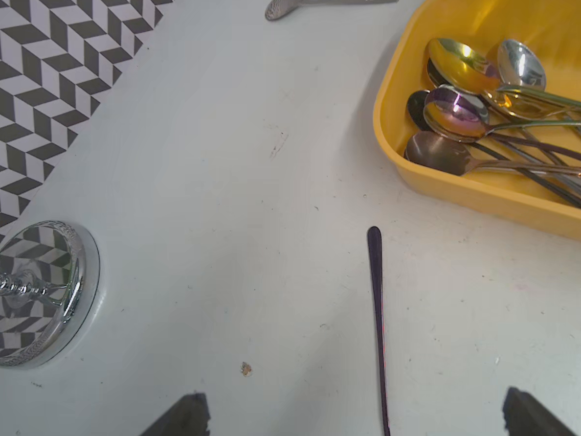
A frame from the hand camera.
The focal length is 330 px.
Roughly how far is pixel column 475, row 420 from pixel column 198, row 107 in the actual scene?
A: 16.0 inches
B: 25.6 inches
A

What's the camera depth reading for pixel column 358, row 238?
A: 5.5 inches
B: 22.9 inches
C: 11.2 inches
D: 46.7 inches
C

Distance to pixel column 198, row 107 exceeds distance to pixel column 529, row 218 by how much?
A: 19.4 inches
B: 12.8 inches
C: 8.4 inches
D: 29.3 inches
C

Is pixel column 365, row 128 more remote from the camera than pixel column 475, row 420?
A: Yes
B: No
A

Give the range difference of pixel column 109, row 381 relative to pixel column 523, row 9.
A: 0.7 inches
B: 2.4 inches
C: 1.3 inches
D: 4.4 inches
D

